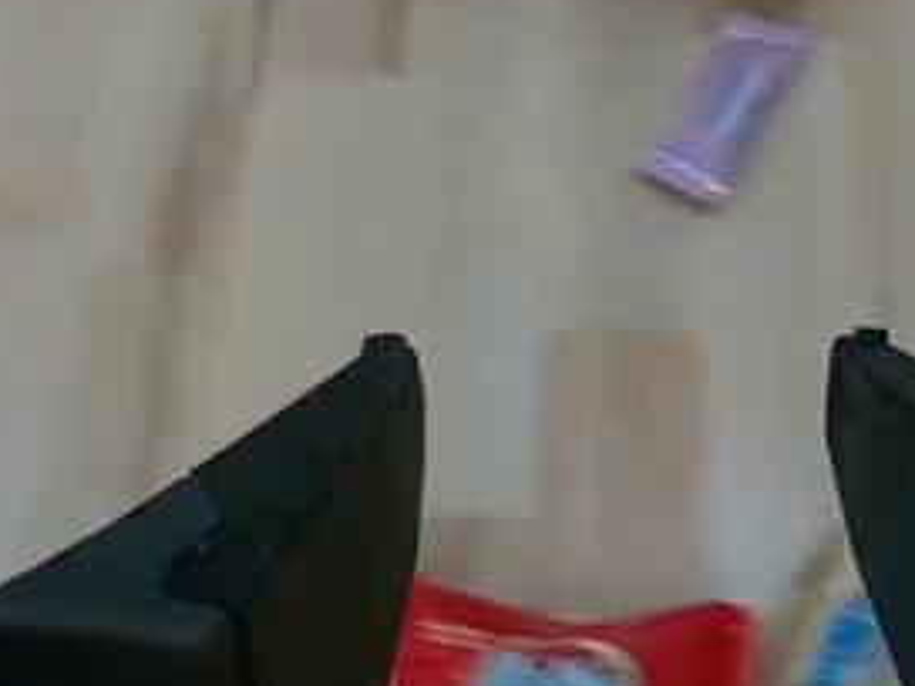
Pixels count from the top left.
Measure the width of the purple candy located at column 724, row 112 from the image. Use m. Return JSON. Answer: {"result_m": 0.024}
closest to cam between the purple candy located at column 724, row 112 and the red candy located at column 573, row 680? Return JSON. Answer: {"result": "red candy"}
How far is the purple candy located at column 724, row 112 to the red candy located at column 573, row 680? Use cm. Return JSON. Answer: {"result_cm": 15.3}
